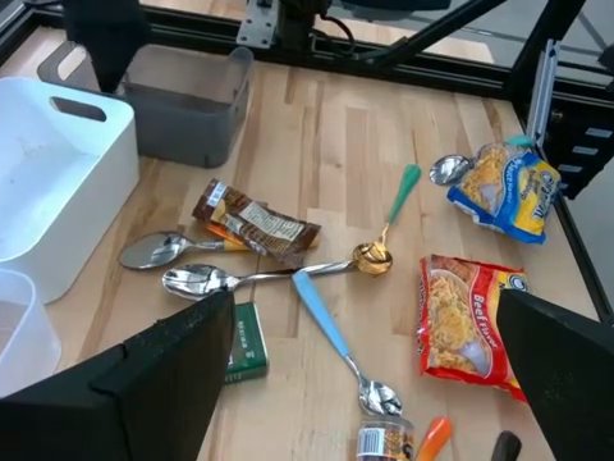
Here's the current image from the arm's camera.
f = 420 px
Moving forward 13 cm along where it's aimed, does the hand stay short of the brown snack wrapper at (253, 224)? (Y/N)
Y
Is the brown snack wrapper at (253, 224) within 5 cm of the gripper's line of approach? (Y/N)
N
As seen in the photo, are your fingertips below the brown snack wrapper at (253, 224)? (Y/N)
Y
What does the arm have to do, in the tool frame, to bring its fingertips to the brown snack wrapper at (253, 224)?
left: 8.9 cm, down: 7.8 cm, forward: 30.0 cm
